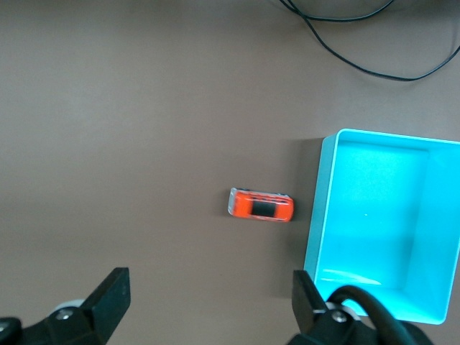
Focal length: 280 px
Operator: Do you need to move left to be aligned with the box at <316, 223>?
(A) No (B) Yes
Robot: A
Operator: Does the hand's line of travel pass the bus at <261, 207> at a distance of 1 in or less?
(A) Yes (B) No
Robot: B
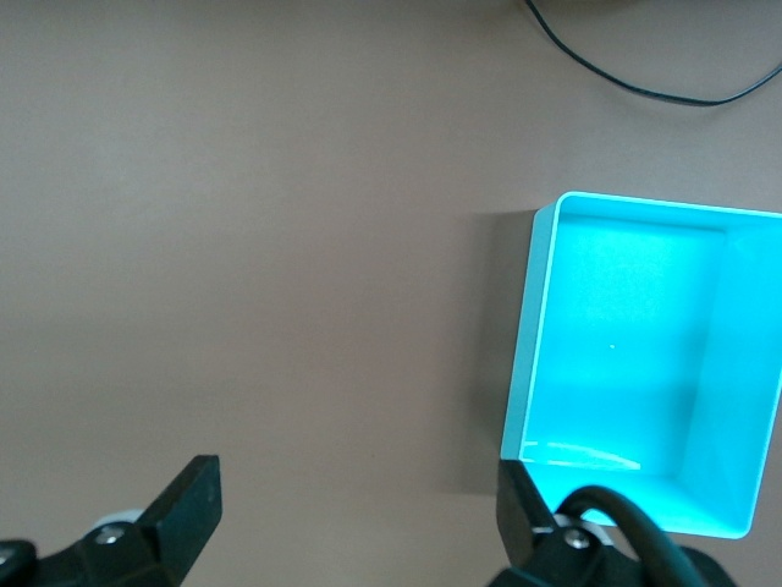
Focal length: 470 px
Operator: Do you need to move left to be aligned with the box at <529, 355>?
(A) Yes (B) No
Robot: B
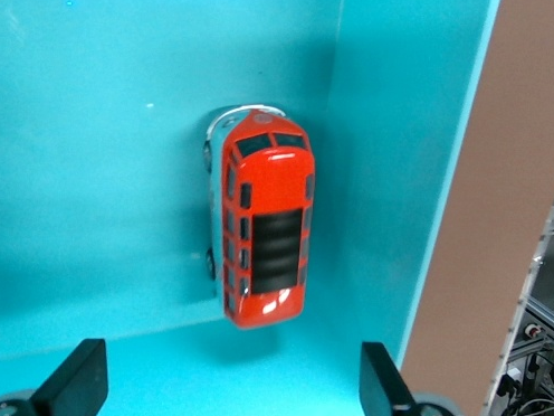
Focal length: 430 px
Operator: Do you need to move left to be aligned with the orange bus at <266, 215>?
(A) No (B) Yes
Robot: A
